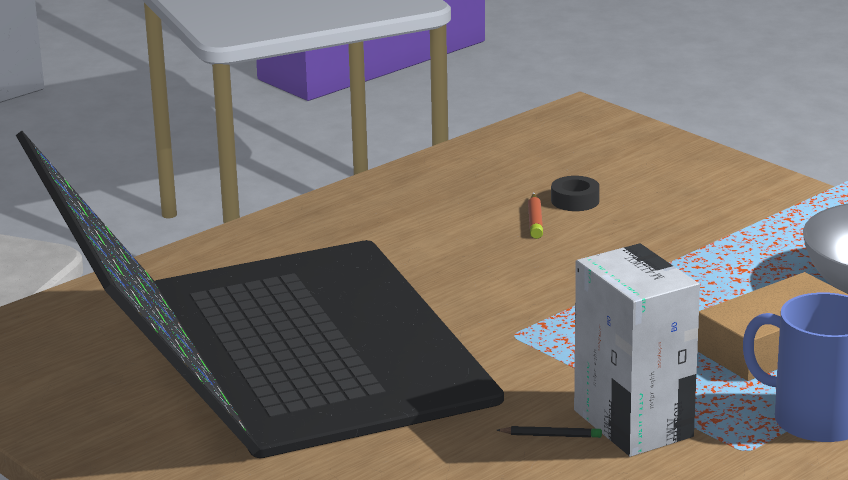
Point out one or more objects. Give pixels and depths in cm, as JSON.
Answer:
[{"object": "laptop", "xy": [289, 336], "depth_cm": 203.1}, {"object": "mug", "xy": [808, 365], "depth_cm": 183.3}]

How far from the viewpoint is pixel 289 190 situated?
395.5cm

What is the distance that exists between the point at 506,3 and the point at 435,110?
1.37 metres

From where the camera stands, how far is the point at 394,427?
74.56 inches

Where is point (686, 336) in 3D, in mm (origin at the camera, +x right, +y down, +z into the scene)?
(227, 83, 1821)

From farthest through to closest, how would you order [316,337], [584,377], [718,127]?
[718,127]
[316,337]
[584,377]

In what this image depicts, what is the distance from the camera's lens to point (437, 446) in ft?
6.13

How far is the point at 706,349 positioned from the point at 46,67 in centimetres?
282.5

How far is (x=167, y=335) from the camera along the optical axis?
1.83 metres

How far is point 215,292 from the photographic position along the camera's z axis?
211.8 centimetres

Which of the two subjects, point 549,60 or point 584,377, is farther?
point 549,60

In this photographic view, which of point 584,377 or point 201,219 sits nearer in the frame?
point 584,377

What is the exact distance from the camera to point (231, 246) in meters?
2.24

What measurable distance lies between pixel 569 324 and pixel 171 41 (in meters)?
2.77

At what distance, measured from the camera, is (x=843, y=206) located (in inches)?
85.12

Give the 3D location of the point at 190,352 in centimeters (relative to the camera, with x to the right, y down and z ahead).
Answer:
(-21.3, 10.2, 191.7)

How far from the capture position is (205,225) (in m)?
3.83

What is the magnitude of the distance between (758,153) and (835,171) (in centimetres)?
16.1
